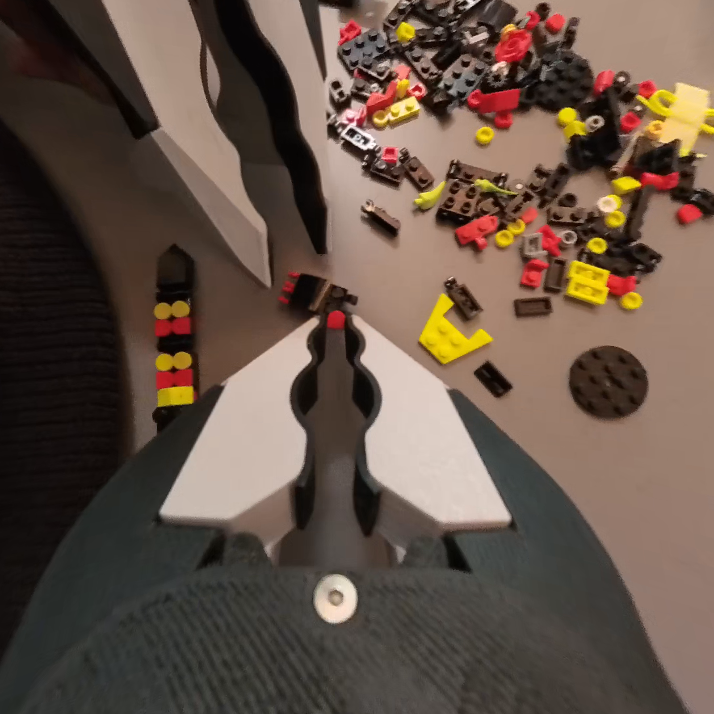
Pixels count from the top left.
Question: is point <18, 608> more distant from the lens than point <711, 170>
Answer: No

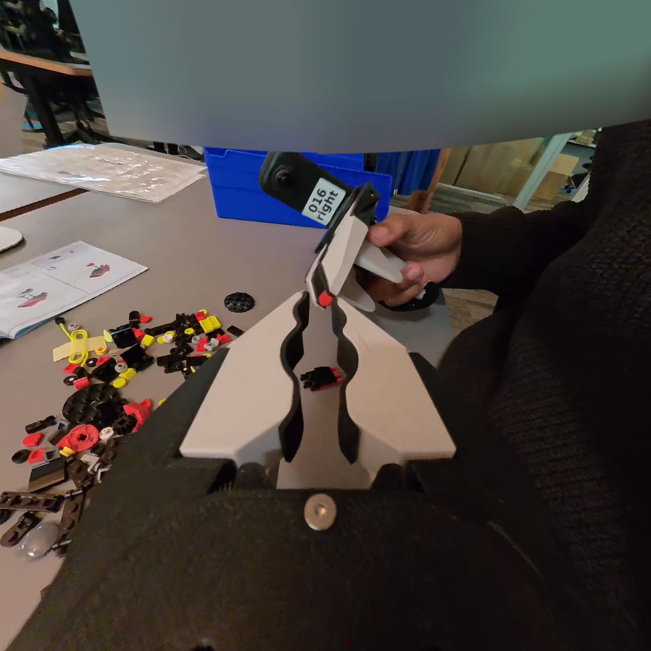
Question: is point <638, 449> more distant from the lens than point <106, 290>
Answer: No

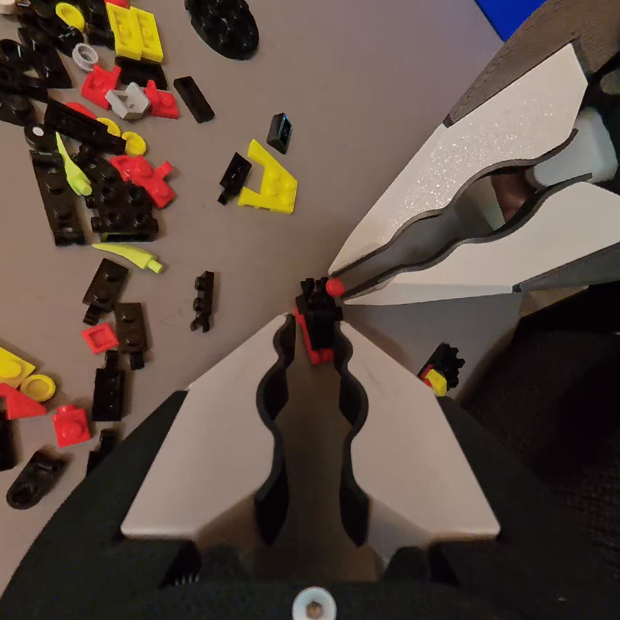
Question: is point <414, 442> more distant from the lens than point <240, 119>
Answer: No

